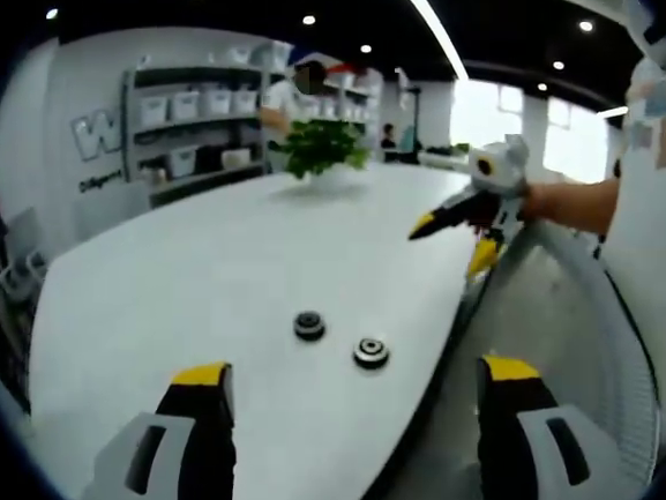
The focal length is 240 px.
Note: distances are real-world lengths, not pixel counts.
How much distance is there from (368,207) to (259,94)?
7.888 feet

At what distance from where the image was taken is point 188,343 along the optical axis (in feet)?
0.95

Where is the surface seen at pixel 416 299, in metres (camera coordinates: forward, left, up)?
(0.380, -0.135, -0.082)

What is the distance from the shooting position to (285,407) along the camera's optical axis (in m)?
0.22

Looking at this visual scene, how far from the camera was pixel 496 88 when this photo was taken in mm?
3275

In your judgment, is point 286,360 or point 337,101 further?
point 337,101

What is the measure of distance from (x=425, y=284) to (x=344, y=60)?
4.61 metres

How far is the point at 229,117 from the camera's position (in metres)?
1.93

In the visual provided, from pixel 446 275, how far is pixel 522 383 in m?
0.40

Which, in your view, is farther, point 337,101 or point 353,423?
point 337,101

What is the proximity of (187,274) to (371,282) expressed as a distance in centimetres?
37.6

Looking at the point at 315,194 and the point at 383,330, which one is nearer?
the point at 383,330

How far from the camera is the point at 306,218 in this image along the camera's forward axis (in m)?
0.72

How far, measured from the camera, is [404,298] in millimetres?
385

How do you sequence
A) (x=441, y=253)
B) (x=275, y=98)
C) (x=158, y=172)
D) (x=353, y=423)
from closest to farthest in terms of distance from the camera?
(x=353, y=423) → (x=441, y=253) → (x=275, y=98) → (x=158, y=172)

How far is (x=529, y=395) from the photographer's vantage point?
0.06 metres

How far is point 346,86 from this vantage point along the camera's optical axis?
3.10 m

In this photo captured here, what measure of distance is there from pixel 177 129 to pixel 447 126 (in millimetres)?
4726

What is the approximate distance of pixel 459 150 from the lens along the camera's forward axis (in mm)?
3359

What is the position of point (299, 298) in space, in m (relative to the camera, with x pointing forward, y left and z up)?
(0.392, 0.055, -0.079)

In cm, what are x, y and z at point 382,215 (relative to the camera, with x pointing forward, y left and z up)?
(74.4, -15.3, 10.7)

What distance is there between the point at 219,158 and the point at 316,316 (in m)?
2.39

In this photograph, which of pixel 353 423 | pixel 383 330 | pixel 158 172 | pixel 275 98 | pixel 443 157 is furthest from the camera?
pixel 443 157
